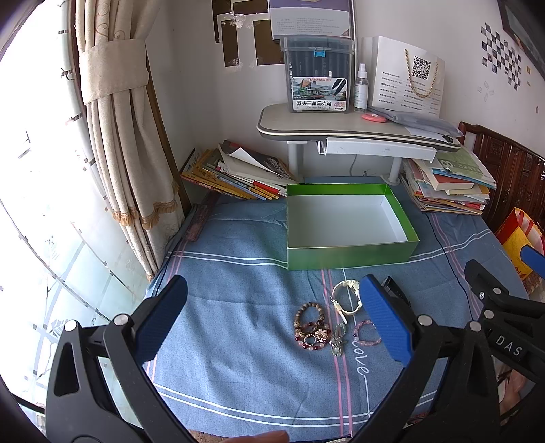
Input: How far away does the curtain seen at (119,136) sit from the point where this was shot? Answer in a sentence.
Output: It's about 252 mm away.
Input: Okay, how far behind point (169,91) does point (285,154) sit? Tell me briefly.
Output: Roughly 228 mm.
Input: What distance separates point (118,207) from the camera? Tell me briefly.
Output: Roughly 312 mm.
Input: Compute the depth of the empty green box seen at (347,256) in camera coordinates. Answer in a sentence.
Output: It's roughly 381 mm from the lens.
